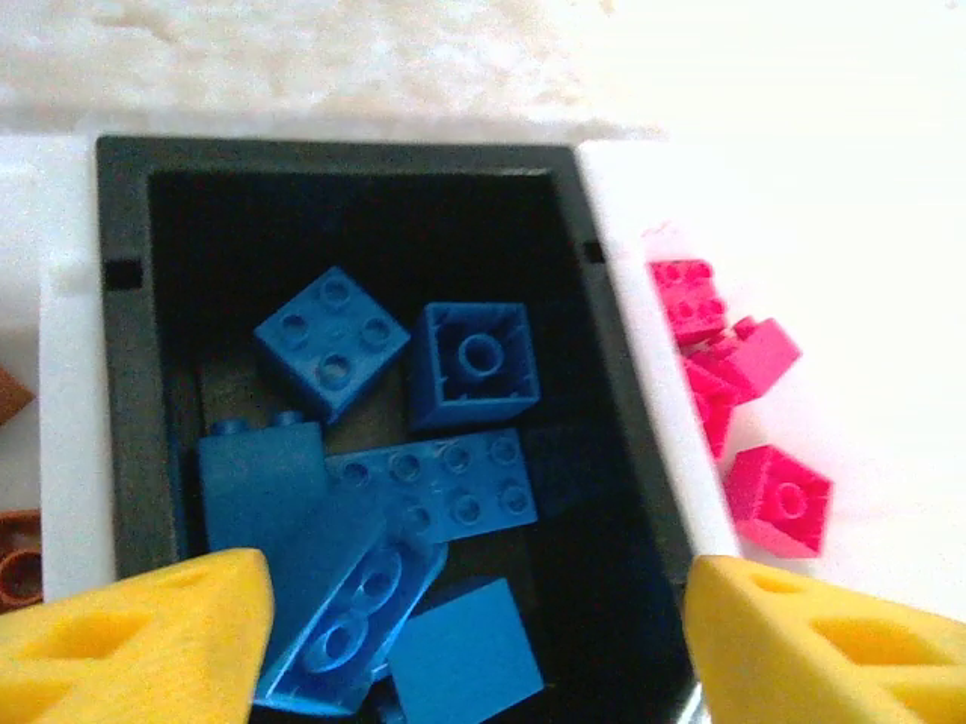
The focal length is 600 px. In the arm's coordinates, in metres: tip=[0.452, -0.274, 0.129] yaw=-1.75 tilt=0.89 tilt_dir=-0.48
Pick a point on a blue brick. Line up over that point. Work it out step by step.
Blue brick: at (461, 656)
Going straight down, the gripper lands at: (390, 590)
Offset right in the image ≈ 0.022 m
Offset up in the image ≈ -0.016 m
Image right, in the arm's axes = (cos(yaw), sin(yaw)) = (cos(-1.75), sin(-1.75)) = (-0.178, -0.984)
Image up, in the arm's axes = (-sin(yaw), cos(yaw)) = (0.984, -0.178)
Move = offset right × image right + offset up × image up = 0.022 × (-0.178, -0.984) + (-0.016) × (0.984, -0.178) = (-0.020, -0.019) m
New position = tip + move = (0.452, -0.274) + (-0.020, -0.019) = (0.432, -0.293) m
Length of the move = √((-0.020)² + (-0.019)²) = 0.028 m
Already lined up (within 0.02 m)? 0.028 ≥ 0.02, so no
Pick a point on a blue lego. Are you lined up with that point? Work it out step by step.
Blue lego: at (329, 340)
Going straight down, the gripper lands at: (390, 590)
Offset right in the image ≈ -0.020 m
Offset up in the image ≈ 0.066 m
Image right, in the arm's axes = (cos(yaw), sin(yaw)) = (cos(-1.75), sin(-1.75)) = (-0.178, -0.984)
Image up, in the arm's axes = (-sin(yaw), cos(yaw)) = (0.984, -0.178)
Move = offset right × image right + offset up × image up = -0.020 × (-0.178, -0.984) + 0.066 × (0.984, -0.178) = (0.069, 0.008) m
New position = tip + move = (0.452, -0.274) + (0.069, 0.008) = (0.521, -0.266) m
Length of the move = √(0.069² + 0.008²) = 0.069 m
Lined up (within 0.02 m)? 0.069 ≥ 0.02, so no
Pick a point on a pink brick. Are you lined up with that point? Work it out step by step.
Pink brick: at (776, 496)
Going straight down, the gripper lands at: (390, 590)
Offset right in the image ≈ 0.146 m
Offset up in the image ≈ 0.034 m
Image right, in the arm's axes = (cos(yaw), sin(yaw)) = (cos(-1.75), sin(-1.75)) = (-0.178, -0.984)
Image up, in the arm's axes = (-sin(yaw), cos(yaw)) = (0.984, -0.178)
Move = offset right × image right + offset up × image up = 0.146 × (-0.178, -0.984) + 0.034 × (0.984, -0.178) = (0.007, -0.150) m
New position = tip + move = (0.452, -0.274) + (0.007, -0.150) = (0.459, -0.424) m
Length of the move = √(0.007² + (-0.150)²) = 0.150 m
Lined up (within 0.02 m)? 0.150 ≥ 0.02, so no
